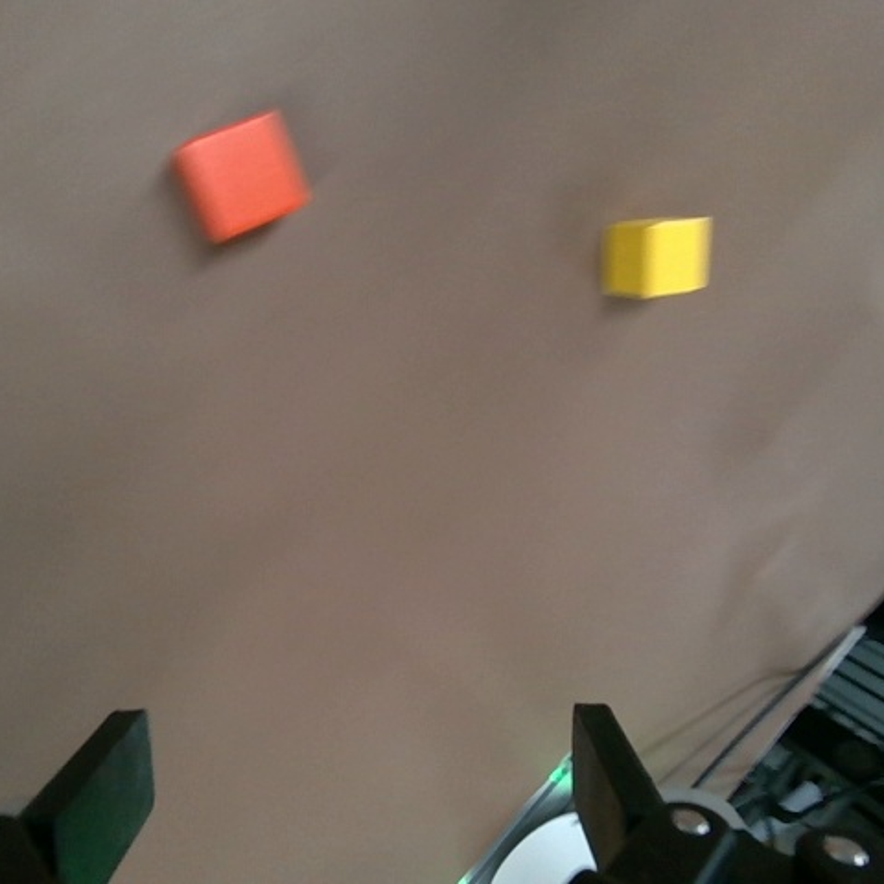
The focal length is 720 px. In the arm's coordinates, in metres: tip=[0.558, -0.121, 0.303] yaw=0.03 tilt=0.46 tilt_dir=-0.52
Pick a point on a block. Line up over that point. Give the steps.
Block: at (240, 170)
Going straight down, the gripper lands at: (195, 408)
Gap right in the image ~ 0.033 m
Gap up in the image ~ 0.134 m
Image right, in the arm's axes = (cos(yaw), sin(yaw)) = (cos(0.03), sin(0.03)) = (1.000, 0.030)
Image up, in the arm's axes = (-sin(yaw), cos(yaw)) = (-0.030, 1.000)
Move = gap right * image right + gap up * image up = 0.033 * (1.000, 0.030) + 0.134 * (-0.030, 1.000) = (0.029, 0.135) m
New position = tip + move = (0.558, -0.121) + (0.029, 0.135) = (0.587, 0.014) m
Distance to move = sqrt(0.029**2 + 0.135**2) = 0.138 m
Lined up before the move (within 0.02 m)? 0.138 >= 0.02, so no
